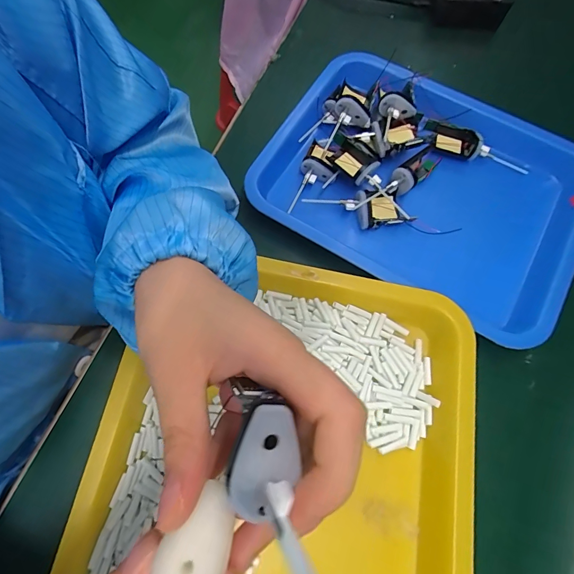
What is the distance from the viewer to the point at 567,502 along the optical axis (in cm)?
30.3

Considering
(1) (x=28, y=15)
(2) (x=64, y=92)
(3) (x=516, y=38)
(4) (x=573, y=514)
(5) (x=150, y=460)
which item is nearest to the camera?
(1) (x=28, y=15)

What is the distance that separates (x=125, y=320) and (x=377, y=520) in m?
0.230

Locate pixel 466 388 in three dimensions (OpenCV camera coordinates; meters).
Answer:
(0.135, 0.078, 0.305)

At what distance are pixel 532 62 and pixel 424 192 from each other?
0.915 ft

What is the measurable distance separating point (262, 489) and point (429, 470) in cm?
22.6

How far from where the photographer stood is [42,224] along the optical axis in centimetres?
19.0

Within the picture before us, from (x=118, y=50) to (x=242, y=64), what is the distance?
0.930 metres

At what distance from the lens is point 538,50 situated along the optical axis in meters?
0.489

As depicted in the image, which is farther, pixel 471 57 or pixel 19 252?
pixel 471 57

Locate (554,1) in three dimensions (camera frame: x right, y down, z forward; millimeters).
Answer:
(307, -333, 460)

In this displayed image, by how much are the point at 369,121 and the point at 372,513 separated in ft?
1.131

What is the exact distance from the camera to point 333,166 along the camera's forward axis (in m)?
0.357

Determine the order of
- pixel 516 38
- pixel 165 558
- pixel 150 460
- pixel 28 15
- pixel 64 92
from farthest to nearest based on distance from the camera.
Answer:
pixel 516 38
pixel 150 460
pixel 64 92
pixel 28 15
pixel 165 558

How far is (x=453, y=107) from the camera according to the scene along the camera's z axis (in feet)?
1.298

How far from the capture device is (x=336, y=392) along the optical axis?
4.71 inches

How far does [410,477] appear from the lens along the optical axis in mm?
294

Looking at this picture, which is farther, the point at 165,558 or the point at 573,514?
the point at 573,514

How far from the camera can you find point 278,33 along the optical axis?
0.843 m

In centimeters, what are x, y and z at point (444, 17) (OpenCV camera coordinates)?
(18.5, -32.2, 45.7)

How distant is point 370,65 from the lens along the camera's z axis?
0.404 meters

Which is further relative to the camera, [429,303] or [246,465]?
[429,303]

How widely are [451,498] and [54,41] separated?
386 mm
